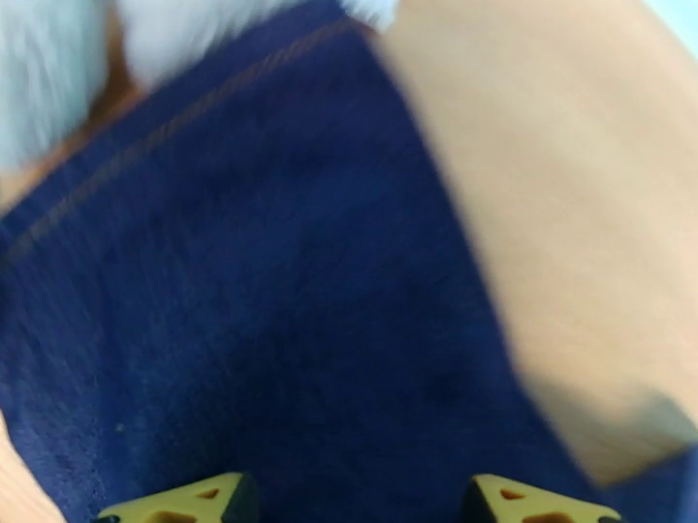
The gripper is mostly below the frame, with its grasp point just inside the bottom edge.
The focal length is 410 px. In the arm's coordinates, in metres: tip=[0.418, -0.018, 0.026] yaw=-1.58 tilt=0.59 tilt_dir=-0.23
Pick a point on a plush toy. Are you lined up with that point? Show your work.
Plush toy: pixel (54, 97)
Where the gripper would land: (367, 484)
Offset right in the image ~ -0.083 m
Offset up in the image ~ 0.094 m
Image right, in the arm's axes = (cos(yaw), sin(yaw)) = (cos(-1.58), sin(-1.58)) = (-0.009, -1.000)
Image up, in the arm's axes = (-sin(yaw), cos(yaw)) = (1.000, -0.009)
Move = offset right * image right + offset up * image up = -0.083 * (-0.009, -1.000) + 0.094 * (1.000, -0.009) = (0.095, 0.082) m
New position = tip + move = (0.418, -0.018) + (0.095, 0.082) = (0.513, 0.064) m
Distance to move = sqrt(0.095**2 + 0.082**2) = 0.125 m
Lined up (within 0.02 m)? 0.125 >= 0.02, so no
